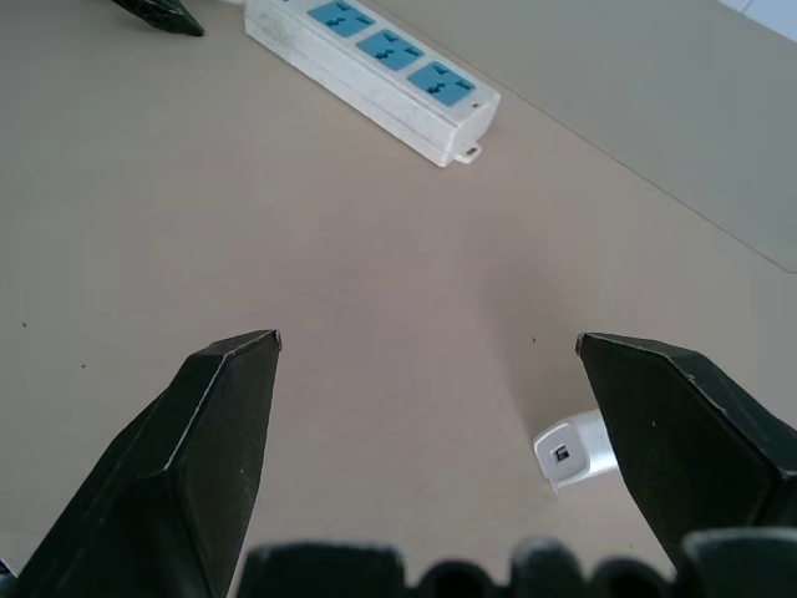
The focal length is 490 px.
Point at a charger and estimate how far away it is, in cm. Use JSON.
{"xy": [577, 451], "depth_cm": 20.8}
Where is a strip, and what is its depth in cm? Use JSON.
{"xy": [372, 77], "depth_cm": 32.4}
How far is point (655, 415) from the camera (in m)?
0.076
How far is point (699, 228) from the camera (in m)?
0.380
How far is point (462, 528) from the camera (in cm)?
21.3
